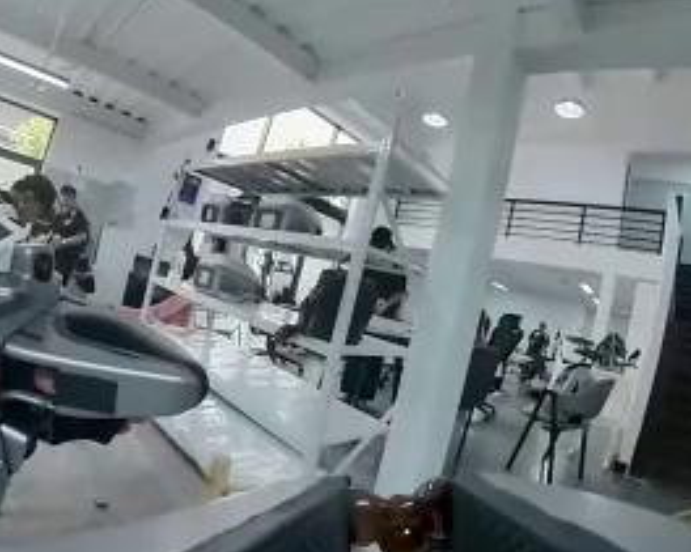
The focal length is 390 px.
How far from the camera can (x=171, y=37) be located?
2.799 m

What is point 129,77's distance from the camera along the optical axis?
338.7cm

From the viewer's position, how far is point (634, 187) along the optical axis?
595.9 cm

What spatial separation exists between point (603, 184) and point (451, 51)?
17.833ft

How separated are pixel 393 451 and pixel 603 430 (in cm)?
241.3

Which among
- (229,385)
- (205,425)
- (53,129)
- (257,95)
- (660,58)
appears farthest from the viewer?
(53,129)

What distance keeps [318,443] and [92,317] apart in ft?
4.724

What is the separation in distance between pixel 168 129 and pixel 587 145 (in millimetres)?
6568

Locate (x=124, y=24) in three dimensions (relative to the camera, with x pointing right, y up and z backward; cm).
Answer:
(-178.2, 193.0, -268.2)

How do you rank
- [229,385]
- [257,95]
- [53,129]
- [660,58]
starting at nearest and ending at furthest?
[660,58] < [229,385] < [257,95] < [53,129]

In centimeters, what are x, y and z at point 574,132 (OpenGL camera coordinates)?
(391.6, 255.6, -596.7)

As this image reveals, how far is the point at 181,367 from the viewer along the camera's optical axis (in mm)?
233

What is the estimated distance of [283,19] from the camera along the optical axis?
2341 mm

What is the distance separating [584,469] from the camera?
2.436 m

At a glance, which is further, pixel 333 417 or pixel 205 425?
pixel 205 425

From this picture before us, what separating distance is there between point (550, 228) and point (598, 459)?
4.627 metres

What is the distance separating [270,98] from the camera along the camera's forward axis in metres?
3.185

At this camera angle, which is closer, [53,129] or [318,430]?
[318,430]

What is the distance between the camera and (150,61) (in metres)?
3.254

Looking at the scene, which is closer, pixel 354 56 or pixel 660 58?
pixel 660 58

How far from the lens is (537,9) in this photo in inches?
63.37

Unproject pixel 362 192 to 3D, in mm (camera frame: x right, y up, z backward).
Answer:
(94, 492, -2309)

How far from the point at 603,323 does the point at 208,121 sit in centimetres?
615.9
